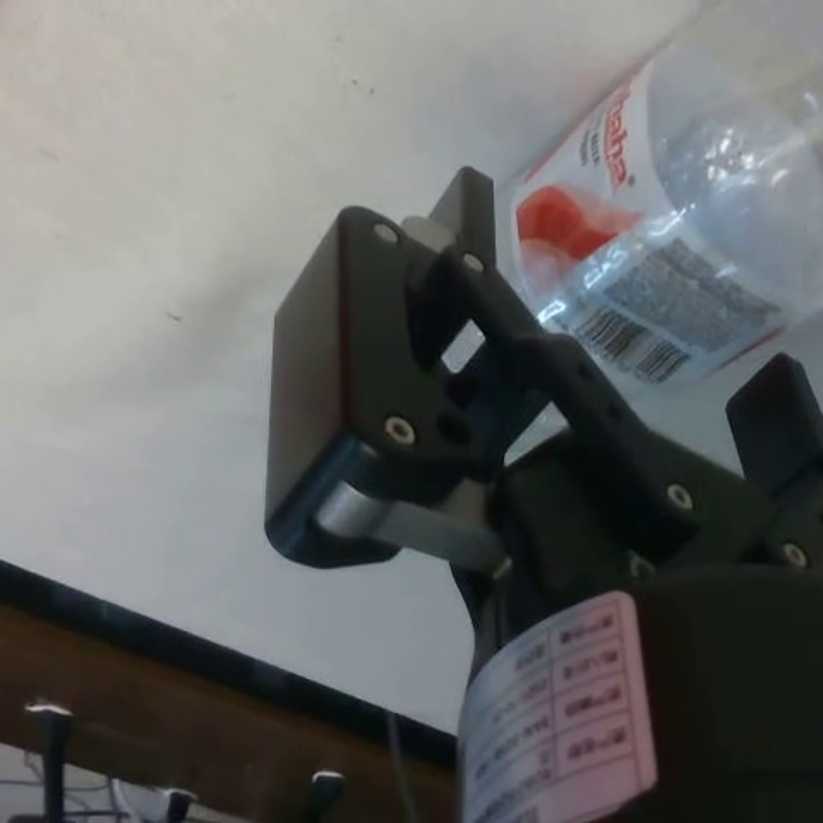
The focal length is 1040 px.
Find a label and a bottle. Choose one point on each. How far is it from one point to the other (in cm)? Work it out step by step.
Label: at (624, 278), depth ~ 23.5 cm
Bottle: at (751, 170), depth ~ 21.2 cm
Offset in the image plane ~ 2.9 cm
Depth offset = 23.5 - 21.2 = 2.3 cm
Total distance = sqrt(offset in the image plane**2 + depth offset**2) = sqrt(2.9**2 + 2.3**2) = 3.7 cm
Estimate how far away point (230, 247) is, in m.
0.336
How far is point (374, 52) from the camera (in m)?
0.267
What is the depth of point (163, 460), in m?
0.456
